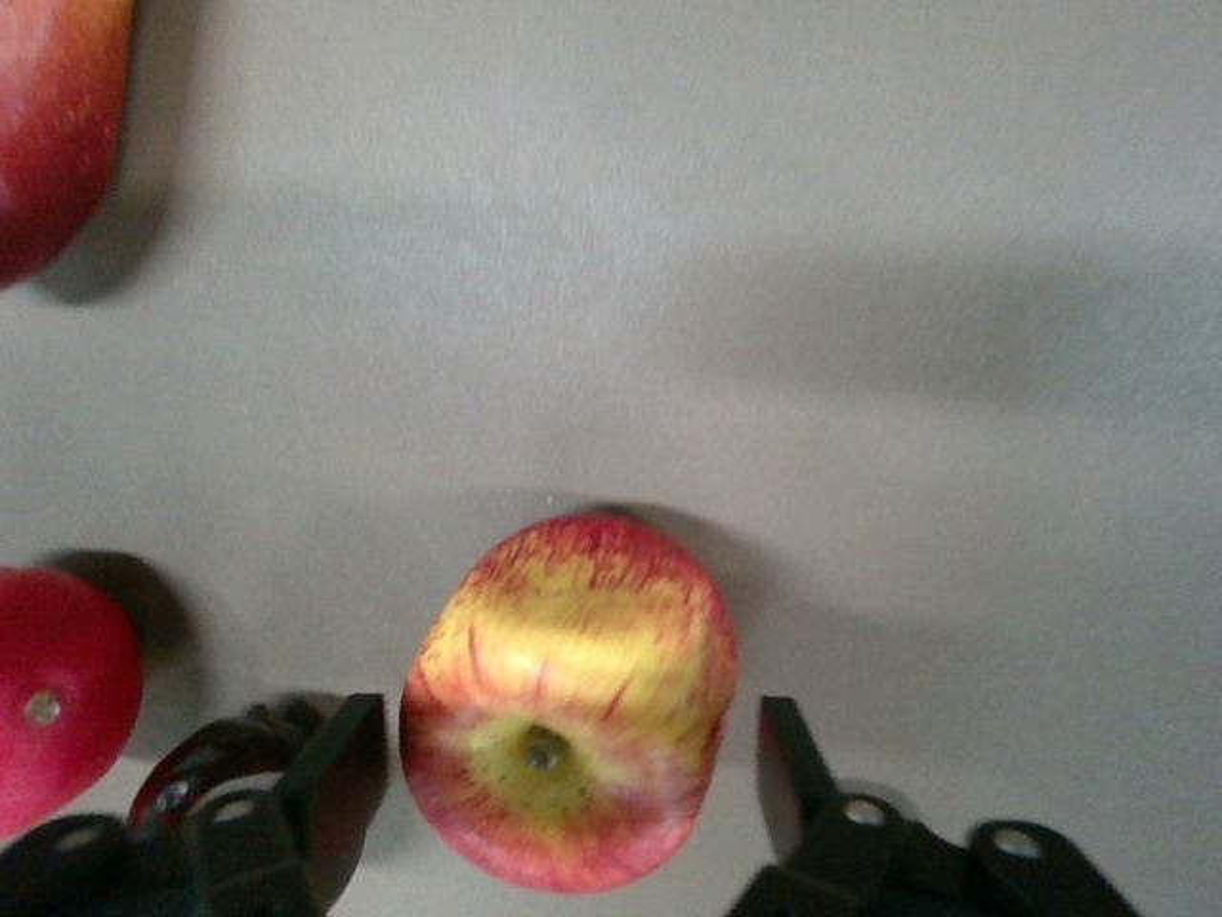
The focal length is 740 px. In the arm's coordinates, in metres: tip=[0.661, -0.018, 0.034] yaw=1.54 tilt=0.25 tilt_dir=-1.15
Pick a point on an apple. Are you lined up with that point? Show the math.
Apple: at (568, 696)
Going straight down, the gripper lands at: (570, 746)
Offset right in the picture ~ 0.008 m
Offset up in the picture ~ 0.026 m
Picture right, in the arm's axes = (cos(yaw), sin(yaw)) = (cos(1.54), sin(1.54)) = (0.031, 1.000)
Picture up, in the arm's axes = (-sin(yaw), cos(yaw)) = (-1.000, 0.031)
Move = offset right * picture right + offset up * picture up = 0.008 * (0.031, 1.000) + 0.026 * (-1.000, 0.031) = (-0.026, 0.009) m
Target = tip + move = (0.661, -0.018) + (-0.026, 0.009) = (0.635, -0.009) m
Length of the move = sqrt((-0.026)**2 + 0.009**2) = 0.028 m
Lined up (within 0.02 m)? 0.028 >= 0.02, so no
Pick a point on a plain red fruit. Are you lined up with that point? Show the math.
Plain red fruit: at (48, 696)
Going straight down, the gripper lands at: (570, 746)
Offset right in the picture ~ -0.141 m
Offset up in the picture ~ 0.000 m
Picture right, in the arm's axes = (cos(yaw), sin(yaw)) = (cos(1.54), sin(1.54)) = (0.031, 1.000)
Picture up, in the arm's axes = (-sin(yaw), cos(yaw)) = (-1.000, 0.031)
Move = offset right * picture right + offset up * picture up = -0.141 * (0.031, 1.000) + 0.000 * (-1.000, 0.031) = (-0.004, -0.141) m
Target = tip + move = (0.661, -0.018) + (-0.004, -0.141) = (0.657, -0.159) m
Length of the move = sqrt((-0.004)**2 + (-0.141)**2) = 0.141 m
Lined up (within 0.02 m)? 0.141 >= 0.02, so no
